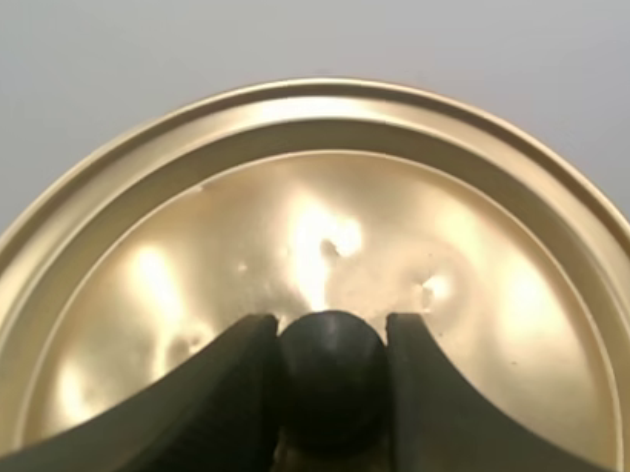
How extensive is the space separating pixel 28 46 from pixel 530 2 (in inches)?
13.21

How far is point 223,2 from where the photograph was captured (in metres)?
0.403

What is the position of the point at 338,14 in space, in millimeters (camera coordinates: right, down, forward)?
(15, -144, 380)

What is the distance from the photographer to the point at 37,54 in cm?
41.8

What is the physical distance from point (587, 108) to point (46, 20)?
0.364m

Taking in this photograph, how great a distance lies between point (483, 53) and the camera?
0.350m

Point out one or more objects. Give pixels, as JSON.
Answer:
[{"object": "lid", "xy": [509, 283]}]

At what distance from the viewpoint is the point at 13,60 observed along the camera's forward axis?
0.420m

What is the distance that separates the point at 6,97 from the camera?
40.9cm

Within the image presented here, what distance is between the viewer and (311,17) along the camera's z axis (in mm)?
384

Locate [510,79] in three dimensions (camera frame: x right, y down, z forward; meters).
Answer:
(0.117, -0.094, 0.340)

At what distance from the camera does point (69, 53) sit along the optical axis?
1.355ft

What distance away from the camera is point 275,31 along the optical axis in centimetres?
38.6
